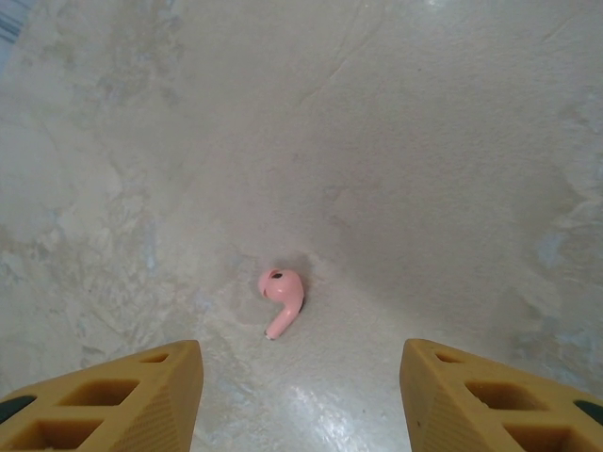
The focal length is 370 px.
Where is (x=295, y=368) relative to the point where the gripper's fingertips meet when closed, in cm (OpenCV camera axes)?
(-0.2, 2.9, 6.8)

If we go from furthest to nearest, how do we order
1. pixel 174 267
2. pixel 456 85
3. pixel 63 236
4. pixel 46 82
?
pixel 46 82
pixel 63 236
pixel 174 267
pixel 456 85

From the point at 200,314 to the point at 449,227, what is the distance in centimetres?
13.0

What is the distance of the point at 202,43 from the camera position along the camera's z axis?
0.756 feet

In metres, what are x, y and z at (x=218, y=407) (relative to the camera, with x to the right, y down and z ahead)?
(-0.039, 0.089, 0.179)

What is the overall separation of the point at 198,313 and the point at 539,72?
0.184 metres

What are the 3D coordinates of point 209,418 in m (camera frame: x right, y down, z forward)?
(-0.044, 0.095, 0.180)

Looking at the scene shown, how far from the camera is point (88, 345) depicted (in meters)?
0.238

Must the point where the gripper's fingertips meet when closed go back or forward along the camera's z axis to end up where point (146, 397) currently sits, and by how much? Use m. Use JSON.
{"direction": "back", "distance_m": 0.029}

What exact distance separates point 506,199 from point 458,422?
93 millimetres

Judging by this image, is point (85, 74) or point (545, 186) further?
point (85, 74)

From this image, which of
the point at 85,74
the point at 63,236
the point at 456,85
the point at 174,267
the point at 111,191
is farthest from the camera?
the point at 85,74

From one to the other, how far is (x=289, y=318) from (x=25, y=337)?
239 millimetres

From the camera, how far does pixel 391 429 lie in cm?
13.8

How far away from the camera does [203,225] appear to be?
0.204 m

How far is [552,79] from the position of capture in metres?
0.130

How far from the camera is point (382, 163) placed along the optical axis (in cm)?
15.7

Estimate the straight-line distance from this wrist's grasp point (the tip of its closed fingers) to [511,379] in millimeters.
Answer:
46

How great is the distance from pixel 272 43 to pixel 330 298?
5.47 inches

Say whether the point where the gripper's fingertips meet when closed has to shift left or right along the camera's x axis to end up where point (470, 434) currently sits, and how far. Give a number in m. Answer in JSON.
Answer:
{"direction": "right", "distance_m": 0.026}

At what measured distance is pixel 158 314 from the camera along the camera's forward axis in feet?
0.690

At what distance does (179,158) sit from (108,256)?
0.273 ft

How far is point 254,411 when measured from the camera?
0.552 feet

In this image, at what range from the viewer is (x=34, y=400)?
6.3cm

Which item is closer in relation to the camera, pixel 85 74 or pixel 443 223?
pixel 443 223

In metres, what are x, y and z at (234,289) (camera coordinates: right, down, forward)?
(-0.033, 0.033, 0.186)

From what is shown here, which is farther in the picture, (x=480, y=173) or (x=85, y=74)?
(x=85, y=74)
